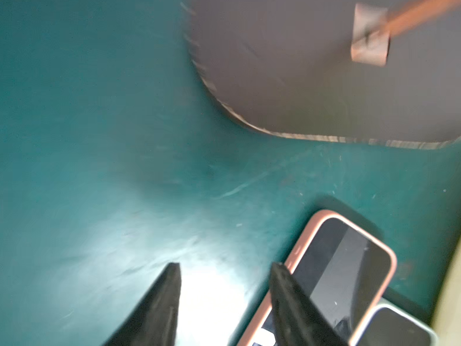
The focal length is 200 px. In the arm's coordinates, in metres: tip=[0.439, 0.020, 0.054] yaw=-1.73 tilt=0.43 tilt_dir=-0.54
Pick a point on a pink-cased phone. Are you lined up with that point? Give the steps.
Pink-cased phone: pixel (341, 268)
Going straight down, the gripper lands at: (216, 239)
Gap right in the image: about 0.091 m
Gap up in the image: about -0.025 m
Image right, in the arm's axes = (cos(yaw), sin(yaw)) = (cos(-1.73), sin(-1.73)) = (-0.159, -0.987)
Image up, in the arm's axes = (-sin(yaw), cos(yaw)) = (0.987, -0.159)
Move = gap right * image right + gap up * image up = 0.091 * (-0.159, -0.987) + (-0.025) * (0.987, -0.159) = (-0.039, -0.086) m
Target = tip + move = (0.439, 0.020) + (-0.039, -0.086) = (0.400, -0.066) m
Length of the move = sqrt((-0.039)^2 + (-0.086)^2) = 0.094 m
Lined up (within 0.02 m)? 0.094 >= 0.02, so no
